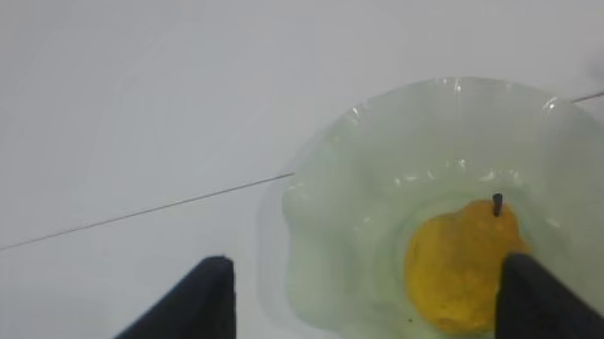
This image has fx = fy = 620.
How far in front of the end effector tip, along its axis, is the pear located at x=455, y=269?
7 in
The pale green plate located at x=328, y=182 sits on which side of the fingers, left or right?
left
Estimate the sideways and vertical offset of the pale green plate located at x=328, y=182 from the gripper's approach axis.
1 in to the left, then 4 in down
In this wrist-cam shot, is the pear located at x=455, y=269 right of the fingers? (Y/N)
Y
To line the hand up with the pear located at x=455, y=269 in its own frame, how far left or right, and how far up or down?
2 in to the right, then 4 in down
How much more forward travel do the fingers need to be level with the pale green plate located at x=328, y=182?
10 in
